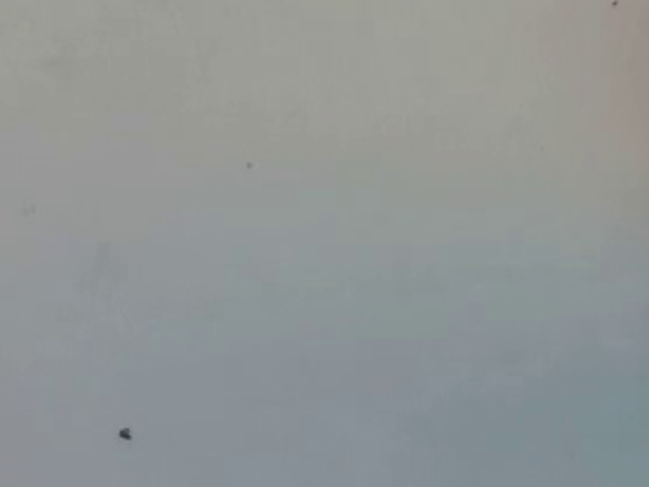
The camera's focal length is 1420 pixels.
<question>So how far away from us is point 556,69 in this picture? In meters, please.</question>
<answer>0.365 meters</answer>
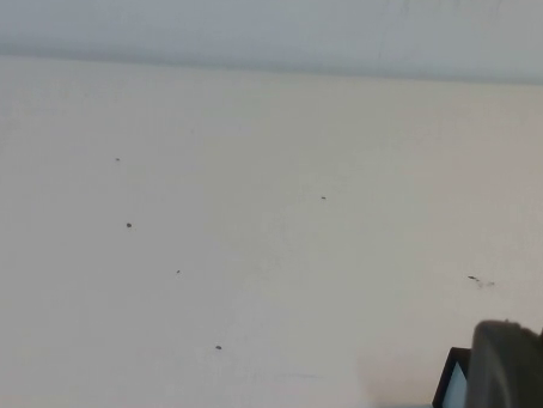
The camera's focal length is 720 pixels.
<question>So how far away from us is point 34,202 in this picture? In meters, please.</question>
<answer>0.455 meters</answer>
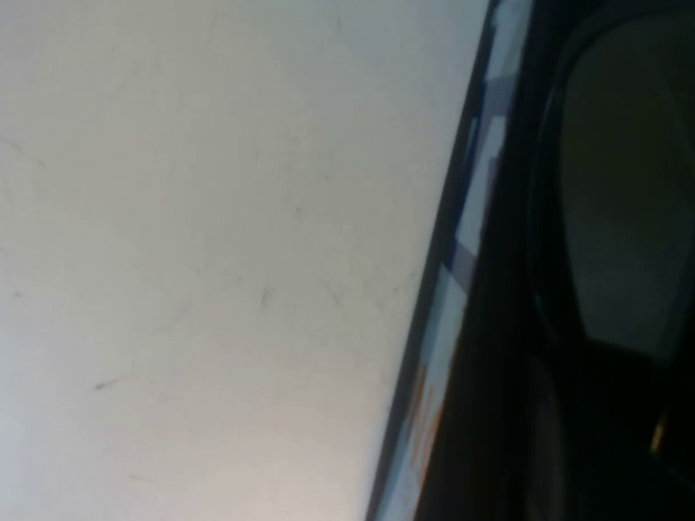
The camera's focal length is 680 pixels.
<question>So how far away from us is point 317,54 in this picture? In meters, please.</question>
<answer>0.150 meters</answer>
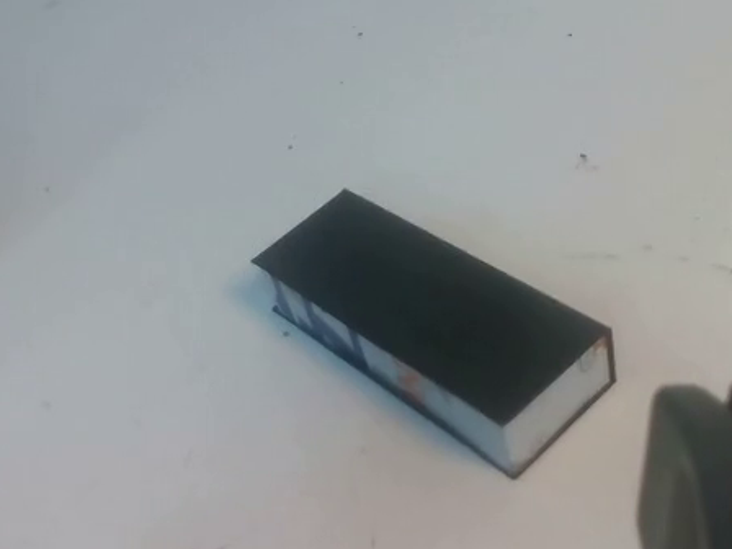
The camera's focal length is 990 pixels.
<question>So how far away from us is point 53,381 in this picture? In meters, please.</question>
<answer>0.513 meters</answer>
